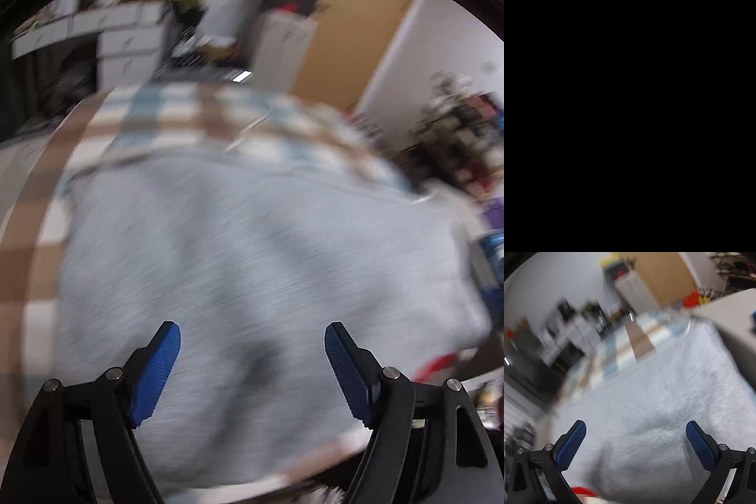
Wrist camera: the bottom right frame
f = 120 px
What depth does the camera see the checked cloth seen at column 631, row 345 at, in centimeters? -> 45.3 cm
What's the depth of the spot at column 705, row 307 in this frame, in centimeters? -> 24.1 cm
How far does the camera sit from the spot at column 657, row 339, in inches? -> 14.7 in
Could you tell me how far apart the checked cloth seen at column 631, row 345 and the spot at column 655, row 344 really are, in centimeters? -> 11.8 cm
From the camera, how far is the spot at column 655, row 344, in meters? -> 0.364 m
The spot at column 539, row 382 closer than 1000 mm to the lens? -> no
